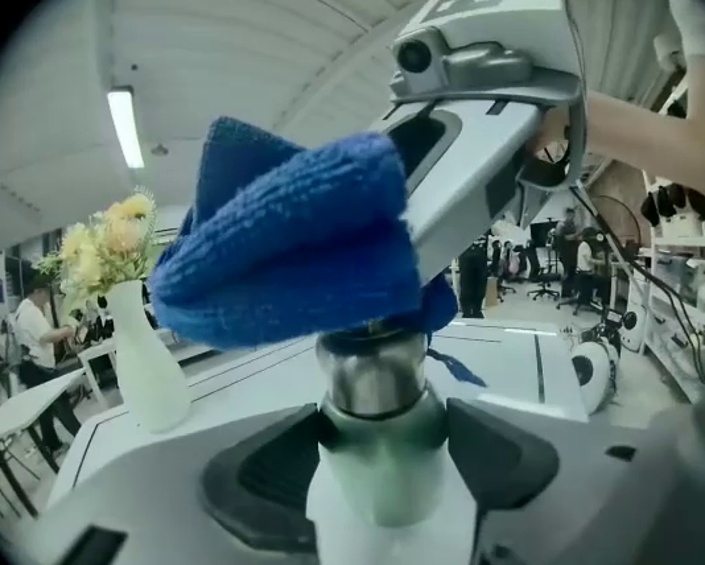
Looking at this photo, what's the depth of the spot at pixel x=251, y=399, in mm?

259 millimetres

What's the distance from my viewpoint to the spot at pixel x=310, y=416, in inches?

2.7 inches

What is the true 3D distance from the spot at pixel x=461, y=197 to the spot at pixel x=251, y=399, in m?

0.344 metres

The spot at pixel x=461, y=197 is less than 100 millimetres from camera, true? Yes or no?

Yes

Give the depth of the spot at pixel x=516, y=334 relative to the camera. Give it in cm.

32.7 centimetres

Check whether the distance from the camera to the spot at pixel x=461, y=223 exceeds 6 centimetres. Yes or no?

Yes

